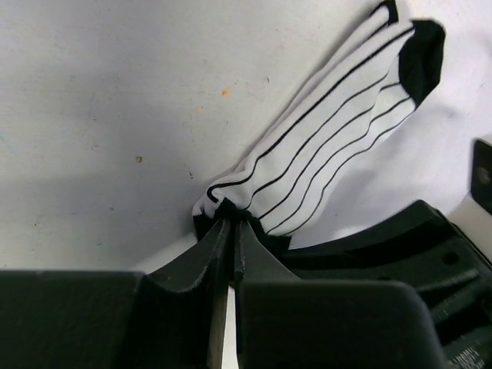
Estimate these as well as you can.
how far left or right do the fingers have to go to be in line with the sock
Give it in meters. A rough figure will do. 0.08 to the right
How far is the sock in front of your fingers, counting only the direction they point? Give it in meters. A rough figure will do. 0.08
